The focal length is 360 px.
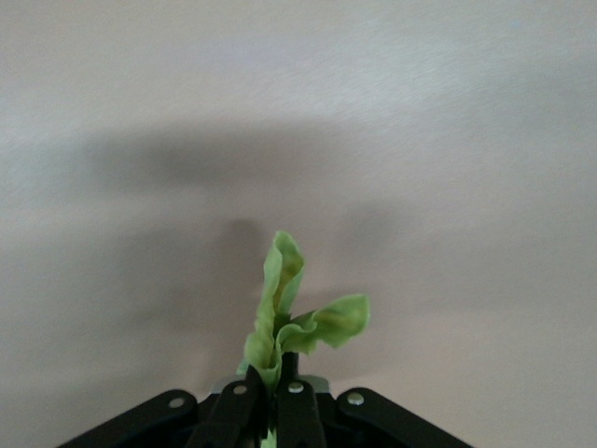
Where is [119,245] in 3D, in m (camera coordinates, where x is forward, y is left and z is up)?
(0.198, 0.099, -0.011)

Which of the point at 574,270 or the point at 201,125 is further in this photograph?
the point at 574,270

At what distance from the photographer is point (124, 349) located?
0.704 ft

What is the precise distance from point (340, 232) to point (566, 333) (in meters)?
0.152

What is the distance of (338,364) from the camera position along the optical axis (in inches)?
8.59

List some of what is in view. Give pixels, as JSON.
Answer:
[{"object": "lettuce", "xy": [290, 317]}]

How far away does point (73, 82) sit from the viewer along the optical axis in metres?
0.175

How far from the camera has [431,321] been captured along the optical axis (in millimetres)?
211

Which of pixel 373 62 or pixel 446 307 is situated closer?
pixel 373 62

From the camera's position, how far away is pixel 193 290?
0.205 m

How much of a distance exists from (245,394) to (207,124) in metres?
0.128

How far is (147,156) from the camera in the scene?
185 mm

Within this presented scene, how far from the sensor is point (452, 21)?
17.0 cm

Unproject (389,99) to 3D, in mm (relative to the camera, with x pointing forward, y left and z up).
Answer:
(179, -44, 63)

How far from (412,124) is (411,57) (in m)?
0.032

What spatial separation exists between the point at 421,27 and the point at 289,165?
3.58 inches

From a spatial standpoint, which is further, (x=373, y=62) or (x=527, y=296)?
(x=527, y=296)

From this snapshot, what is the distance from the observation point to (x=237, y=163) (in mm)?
187
